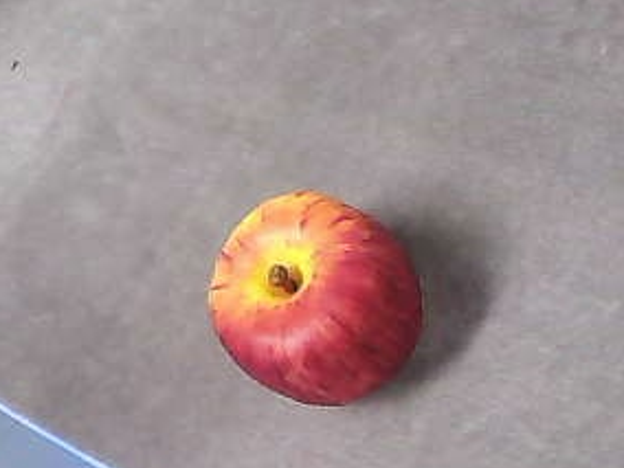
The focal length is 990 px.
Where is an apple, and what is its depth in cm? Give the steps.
Location: (315, 297)
Endpoints: (219, 251), (414, 348)
Size in pixels = sqrt((414 - 219)**2 + (348 - 251)**2) = 218 px
Actual size ~ 7.4 cm
Distance = focal length * actual size / size in pixels = 990 * 7.4 / 218 = 33.6 cm
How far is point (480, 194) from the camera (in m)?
0.374
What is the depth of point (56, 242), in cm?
45.9
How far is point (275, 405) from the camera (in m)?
0.383
